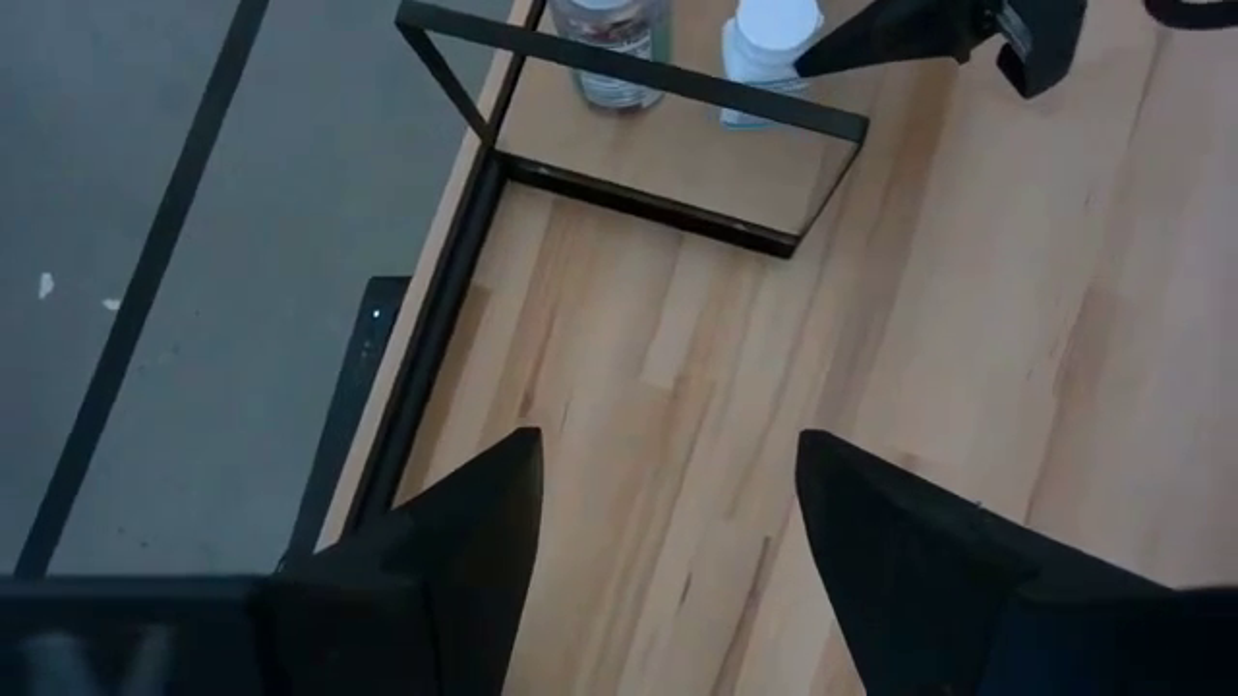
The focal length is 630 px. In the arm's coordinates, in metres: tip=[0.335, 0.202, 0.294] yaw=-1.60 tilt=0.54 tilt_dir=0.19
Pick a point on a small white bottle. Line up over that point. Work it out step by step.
Small white bottle: at (763, 58)
Going straight down, the gripper lands at: (702, 465)
Error right in the picture ≈ 0.035 m
Error up in the picture ≈ 0.191 m
Picture right, in the arm's axes = (cos(yaw), sin(yaw)) = (cos(-1.60), sin(-1.60)) = (-0.029, -1.000)
Picture up, in the arm's axes = (-sin(yaw), cos(yaw)) = (1.000, -0.029)
Move = error right · picture right + error up · picture up = 0.035 · (-0.029, -1.000) + 0.191 · (1.000, -0.029) = (0.190, -0.041) m
Goal = tip + move = (0.335, 0.202) + (0.190, -0.041) = (0.525, 0.161) m
Distance to move = √(0.190² + (-0.041)²) = 0.194 m
Lined up before the move (within 0.02 m)? 0.194 ≥ 0.02, so no
